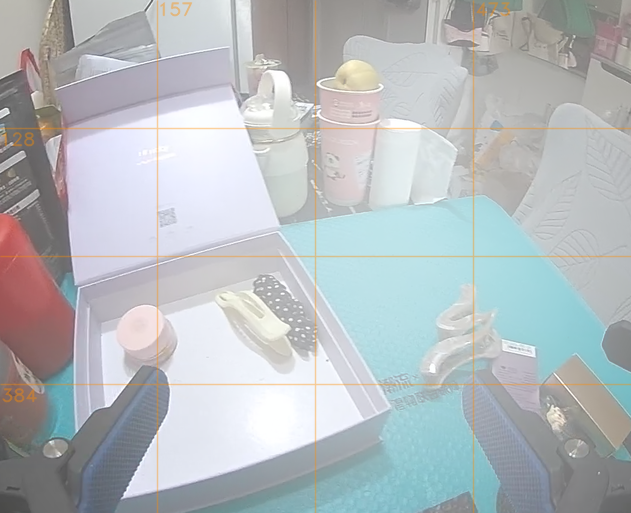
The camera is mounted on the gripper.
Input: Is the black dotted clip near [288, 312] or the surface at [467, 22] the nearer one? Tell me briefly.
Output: The black dotted clip near [288, 312] is nearer.
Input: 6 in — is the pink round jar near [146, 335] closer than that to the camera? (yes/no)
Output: No.
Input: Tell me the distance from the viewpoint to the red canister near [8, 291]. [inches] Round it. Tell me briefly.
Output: 9 in, roughly.
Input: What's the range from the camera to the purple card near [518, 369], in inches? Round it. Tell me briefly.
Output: I'd say 12 in.
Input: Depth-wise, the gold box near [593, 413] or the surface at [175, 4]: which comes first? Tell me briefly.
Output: The gold box near [593, 413], it seems.
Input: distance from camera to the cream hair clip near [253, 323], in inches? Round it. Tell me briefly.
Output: Its depth is about 13 in.
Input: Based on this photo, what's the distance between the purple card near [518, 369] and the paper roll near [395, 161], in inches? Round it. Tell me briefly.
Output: Somewhere around 12 in.
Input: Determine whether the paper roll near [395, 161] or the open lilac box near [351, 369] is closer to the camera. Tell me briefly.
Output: The open lilac box, it seems.
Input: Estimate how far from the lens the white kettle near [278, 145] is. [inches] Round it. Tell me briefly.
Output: I'd estimate 17 in.
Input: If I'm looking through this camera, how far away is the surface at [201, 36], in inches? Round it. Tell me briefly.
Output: 33 in or so.
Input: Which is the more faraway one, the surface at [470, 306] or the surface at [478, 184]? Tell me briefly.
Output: Probably the surface at [478, 184].
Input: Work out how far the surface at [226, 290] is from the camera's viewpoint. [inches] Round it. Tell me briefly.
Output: About 15 in from the camera.
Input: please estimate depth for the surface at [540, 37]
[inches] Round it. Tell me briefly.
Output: I'd estimate 68 in.
